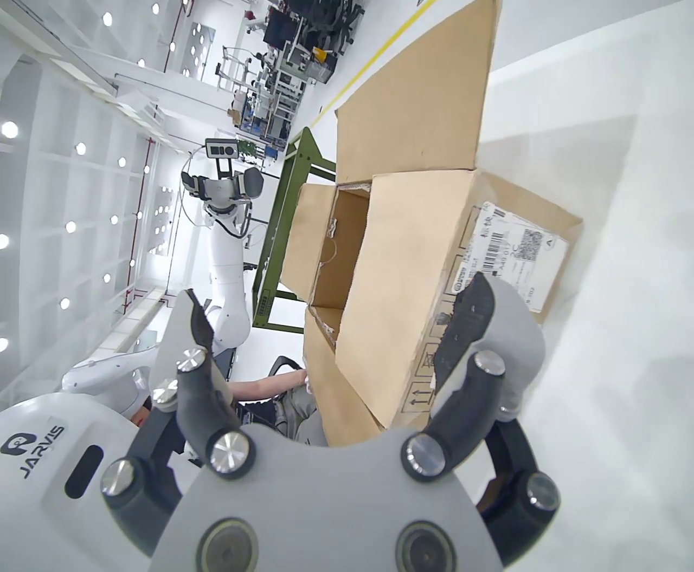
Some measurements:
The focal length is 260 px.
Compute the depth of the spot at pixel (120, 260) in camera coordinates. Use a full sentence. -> The z-distance from the camera to the spot at pixel (120, 260) is 243.2 inches.
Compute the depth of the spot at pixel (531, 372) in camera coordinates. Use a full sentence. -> The z-distance from the camera to the spot at pixel (531, 372) is 2.9 inches.
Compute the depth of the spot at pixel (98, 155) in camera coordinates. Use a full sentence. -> The z-distance from the camera to the spot at pixel (98, 155) is 191.0 inches.
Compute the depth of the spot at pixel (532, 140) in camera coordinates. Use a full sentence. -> The z-distance from the camera to the spot at pixel (532, 140) is 11.7 inches.
